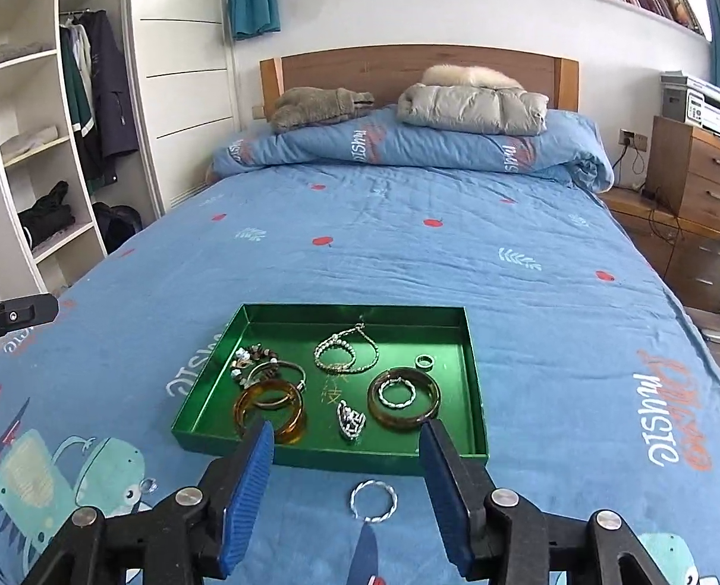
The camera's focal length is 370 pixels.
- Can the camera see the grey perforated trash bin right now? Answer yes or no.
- No
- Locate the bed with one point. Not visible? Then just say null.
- (x=546, y=342)
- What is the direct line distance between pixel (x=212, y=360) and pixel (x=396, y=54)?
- Approx. 1.653m
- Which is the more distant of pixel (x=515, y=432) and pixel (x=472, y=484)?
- Pixel (x=515, y=432)
